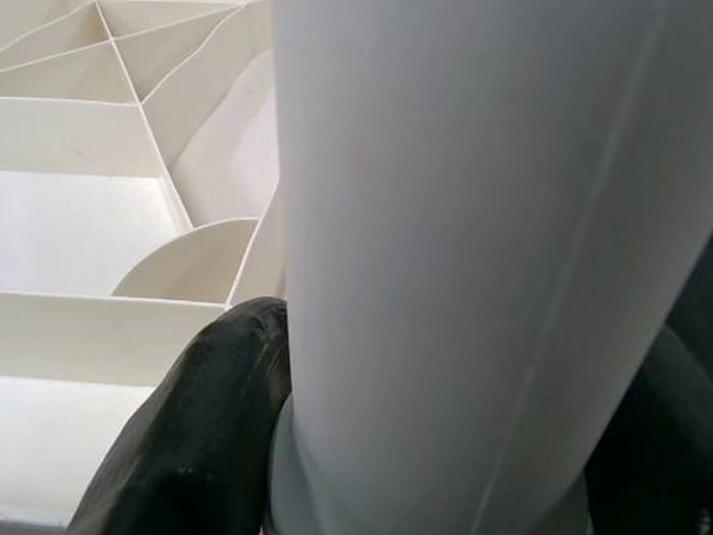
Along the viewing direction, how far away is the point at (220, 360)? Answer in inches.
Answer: 3 in
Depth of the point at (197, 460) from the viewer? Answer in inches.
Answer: 2 in
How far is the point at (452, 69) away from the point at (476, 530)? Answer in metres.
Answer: 0.05 m
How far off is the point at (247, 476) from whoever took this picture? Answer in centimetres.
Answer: 6 cm
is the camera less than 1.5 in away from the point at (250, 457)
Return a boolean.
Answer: false
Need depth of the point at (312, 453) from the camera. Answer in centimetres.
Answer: 6 cm
